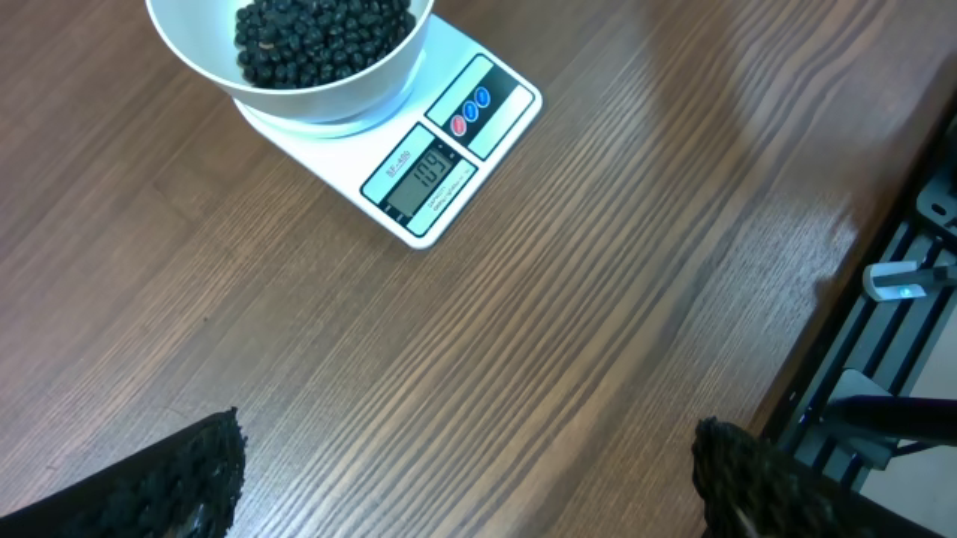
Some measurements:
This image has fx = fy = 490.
- Relative to where the hand is now, is the bowl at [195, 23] left or right? Use a full sentence.
- The side of the gripper that the bowl is on is the left.
- In the gripper's own coordinates, how far up or down is the bowl from its approach axis? Use a full sentence.
- On the wrist cam picture, the bowl is away from where the fingers aim, vertically, by 7.9 centimetres up.
- What's the along-axis gap between the gripper tips and the bowl? Use a full sentence.
- Moving straight along its axis, the tool tip reaches the level of the bowl after 26.3 centimetres.
